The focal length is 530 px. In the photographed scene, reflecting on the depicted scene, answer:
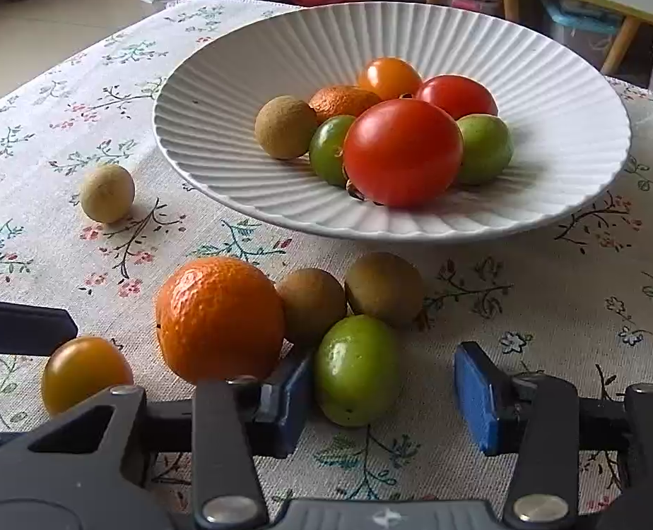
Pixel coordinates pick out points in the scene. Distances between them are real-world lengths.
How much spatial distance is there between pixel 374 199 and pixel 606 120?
0.367 ft

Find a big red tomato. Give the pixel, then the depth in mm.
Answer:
(404, 149), 162 mm

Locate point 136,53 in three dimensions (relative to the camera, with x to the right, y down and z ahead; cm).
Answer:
(-14.7, -15.7, 35.8)

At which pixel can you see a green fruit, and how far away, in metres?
[353, 370], 0.142 metres

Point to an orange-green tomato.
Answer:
(85,370)

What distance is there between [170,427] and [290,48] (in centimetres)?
23.6

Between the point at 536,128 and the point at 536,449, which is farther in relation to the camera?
the point at 536,128

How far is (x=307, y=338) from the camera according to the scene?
0.16m

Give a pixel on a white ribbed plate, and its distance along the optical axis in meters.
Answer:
(565, 94), 0.225 meters

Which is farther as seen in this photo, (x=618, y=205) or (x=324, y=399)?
(x=618, y=205)

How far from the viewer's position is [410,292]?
0.551 feet

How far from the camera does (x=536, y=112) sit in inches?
8.96

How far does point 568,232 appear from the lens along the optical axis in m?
0.20

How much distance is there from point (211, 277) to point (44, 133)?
0.22 meters

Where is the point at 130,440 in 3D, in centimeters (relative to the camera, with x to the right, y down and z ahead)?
(-3.1, 2.8, 7.6)

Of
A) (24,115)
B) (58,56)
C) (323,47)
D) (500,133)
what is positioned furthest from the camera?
(58,56)

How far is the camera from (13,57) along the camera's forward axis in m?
1.26

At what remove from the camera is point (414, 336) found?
174mm

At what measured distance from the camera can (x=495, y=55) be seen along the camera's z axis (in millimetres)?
263

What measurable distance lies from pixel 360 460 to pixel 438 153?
0.10 meters

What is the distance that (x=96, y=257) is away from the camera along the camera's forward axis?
0.21m
